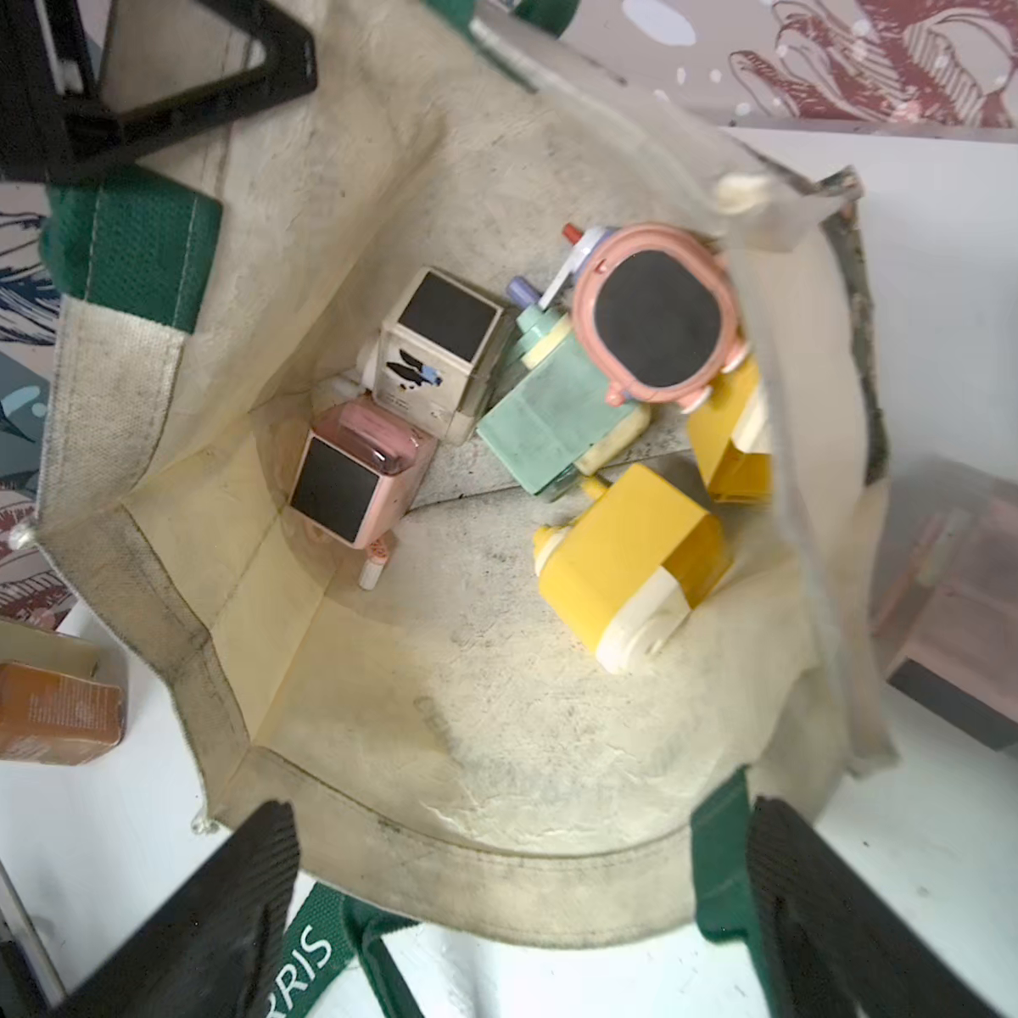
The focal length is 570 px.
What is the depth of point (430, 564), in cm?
36.8
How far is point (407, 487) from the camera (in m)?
0.358
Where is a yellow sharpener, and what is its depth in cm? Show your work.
Location: (638, 560)
Opposite edges: (566, 623), (685, 494)
Apparent size = sqrt((685 - 566)**2 + (623 - 494)**2) = 176 px
Real size ~ 8.3 cm
Distance from the camera = focal length * real size / apparent size = 570 * 8.3 / 176 = 26.9 cm
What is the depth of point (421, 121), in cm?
23.7
